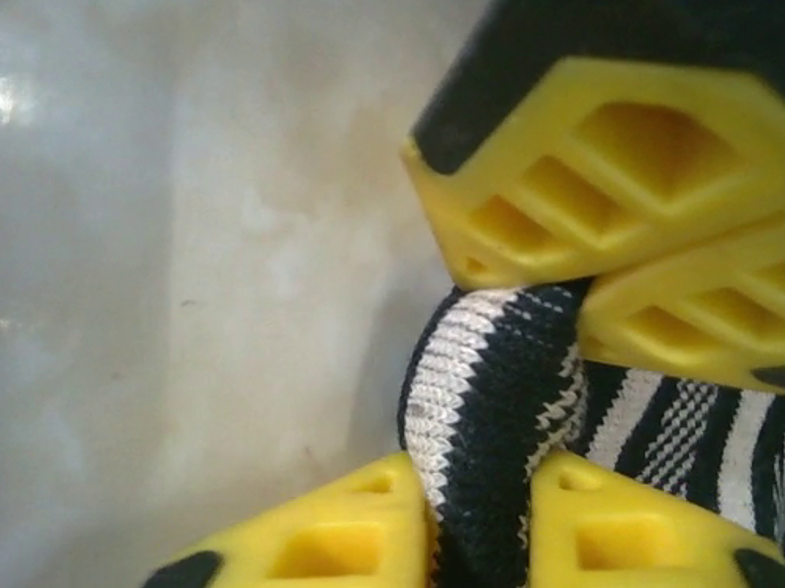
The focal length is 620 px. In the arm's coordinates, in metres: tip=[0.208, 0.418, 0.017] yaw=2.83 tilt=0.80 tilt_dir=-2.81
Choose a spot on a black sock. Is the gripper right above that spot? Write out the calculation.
Black sock: at (486, 403)
Going straight down, the gripper lands at: (427, 468)
Offset right in the image ~ -0.009 m (measured in the arm's xy plane; from this camera angle, the point appears right of the landing spot)
Offset up in the image ~ 0.017 m
Image right, in the arm's axes = (cos(yaw), sin(yaw)) = (cos(2.83), sin(2.83)) = (-0.952, 0.307)
Image up, in the arm's axes = (-sin(yaw), cos(yaw)) = (-0.307, -0.952)
Move = offset right * image right + offset up * image up = -0.009 * (-0.952, 0.307) + 0.017 * (-0.307, -0.952) = (0.003, -0.019) m
New position = tip + move = (0.208, 0.418) + (0.003, -0.019) = (0.211, 0.399) m
Length of the move = sqrt(0.003**2 + (-0.019)**2) = 0.019 m
Lined up (within 0.02 m)? 0.019 < 0.02, so yes
